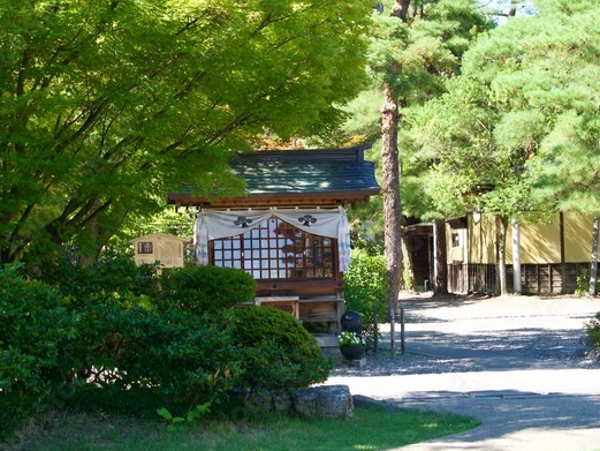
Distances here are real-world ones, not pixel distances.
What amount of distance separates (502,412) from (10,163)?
19.2ft

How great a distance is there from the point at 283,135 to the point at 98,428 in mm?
4530

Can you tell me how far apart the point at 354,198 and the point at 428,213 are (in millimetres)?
18656

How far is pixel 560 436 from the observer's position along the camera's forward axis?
28.3 ft

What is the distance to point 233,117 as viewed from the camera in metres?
11.6

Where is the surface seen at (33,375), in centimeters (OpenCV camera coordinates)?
(-236, 133, 880)

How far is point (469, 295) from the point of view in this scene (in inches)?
1572

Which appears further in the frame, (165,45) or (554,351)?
(554,351)

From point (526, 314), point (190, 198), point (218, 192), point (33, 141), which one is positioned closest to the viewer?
point (33, 141)

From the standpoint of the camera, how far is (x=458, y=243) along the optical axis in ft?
138

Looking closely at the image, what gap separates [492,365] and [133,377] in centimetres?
906

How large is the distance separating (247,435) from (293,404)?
3.51 feet

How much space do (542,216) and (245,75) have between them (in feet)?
86.1

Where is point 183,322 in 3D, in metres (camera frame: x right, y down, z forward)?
(-1.19, 0.99, 10.11)

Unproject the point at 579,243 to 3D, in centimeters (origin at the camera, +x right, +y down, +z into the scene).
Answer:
(1057, 70, 3702)

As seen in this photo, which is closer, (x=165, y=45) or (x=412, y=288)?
(x=165, y=45)

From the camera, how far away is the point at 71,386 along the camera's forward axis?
33.3 ft

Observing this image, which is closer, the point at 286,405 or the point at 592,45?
the point at 286,405

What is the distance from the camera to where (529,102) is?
27412mm

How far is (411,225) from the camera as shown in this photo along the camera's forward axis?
43641 millimetres

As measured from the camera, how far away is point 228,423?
9.69 metres

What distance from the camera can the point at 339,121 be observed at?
1829cm

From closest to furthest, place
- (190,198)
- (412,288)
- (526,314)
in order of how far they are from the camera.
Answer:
1. (190,198)
2. (526,314)
3. (412,288)
